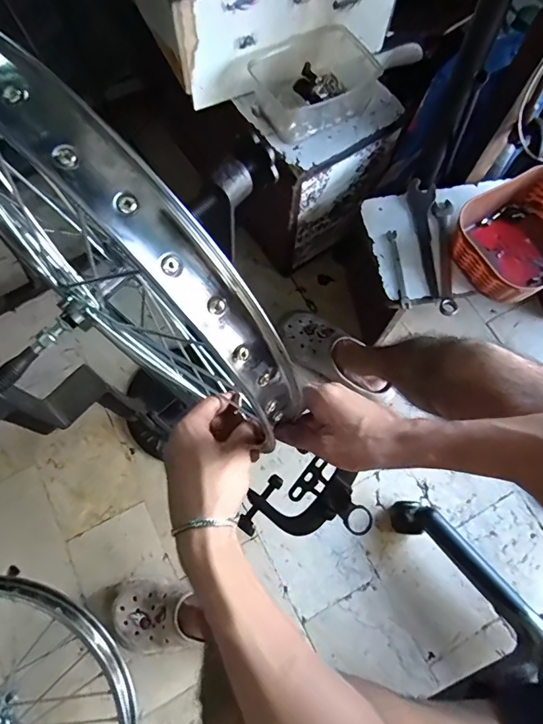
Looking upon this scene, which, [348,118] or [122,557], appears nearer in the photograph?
[348,118]

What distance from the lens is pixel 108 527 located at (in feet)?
2.565

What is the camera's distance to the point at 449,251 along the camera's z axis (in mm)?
684

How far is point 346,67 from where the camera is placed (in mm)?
689

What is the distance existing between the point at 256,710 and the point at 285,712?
0.062 ft

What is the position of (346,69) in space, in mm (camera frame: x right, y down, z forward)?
(119, -461, 692)

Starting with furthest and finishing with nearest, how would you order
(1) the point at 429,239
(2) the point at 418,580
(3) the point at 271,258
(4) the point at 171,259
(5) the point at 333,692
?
(3) the point at 271,258 > (2) the point at 418,580 > (1) the point at 429,239 > (5) the point at 333,692 > (4) the point at 171,259

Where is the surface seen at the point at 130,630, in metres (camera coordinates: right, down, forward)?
(-0.217, 0.414, 0.676)

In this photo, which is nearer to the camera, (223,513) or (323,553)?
(223,513)

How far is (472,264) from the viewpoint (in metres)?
0.633

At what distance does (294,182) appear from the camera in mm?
676

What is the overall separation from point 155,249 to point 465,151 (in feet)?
2.238

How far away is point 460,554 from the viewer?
70.2cm

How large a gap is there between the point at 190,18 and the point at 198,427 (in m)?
0.547

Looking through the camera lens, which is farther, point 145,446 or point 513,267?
point 145,446

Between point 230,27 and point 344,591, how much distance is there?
88.3 cm

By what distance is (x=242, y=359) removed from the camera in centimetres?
26.9

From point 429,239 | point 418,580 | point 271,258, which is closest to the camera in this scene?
point 429,239

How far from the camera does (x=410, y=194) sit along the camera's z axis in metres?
0.715

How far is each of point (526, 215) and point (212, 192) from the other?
57.8 cm

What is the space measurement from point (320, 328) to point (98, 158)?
0.657 meters

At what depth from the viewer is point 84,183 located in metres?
0.216

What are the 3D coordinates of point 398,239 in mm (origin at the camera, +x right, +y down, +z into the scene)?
(201, -195, 697)
